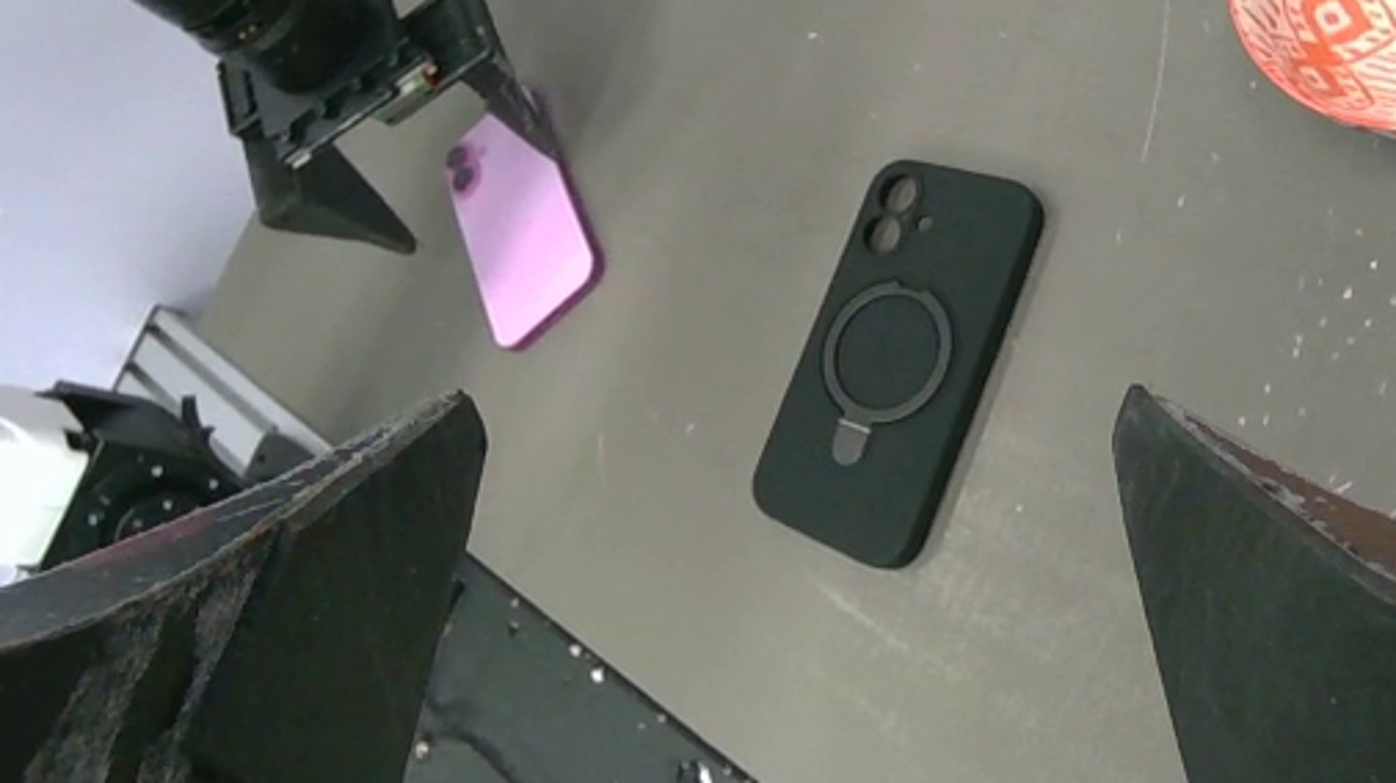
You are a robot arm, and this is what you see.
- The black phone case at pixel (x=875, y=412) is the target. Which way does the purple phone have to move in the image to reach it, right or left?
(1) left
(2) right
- 2
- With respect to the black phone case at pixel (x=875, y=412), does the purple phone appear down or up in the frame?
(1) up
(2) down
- 1
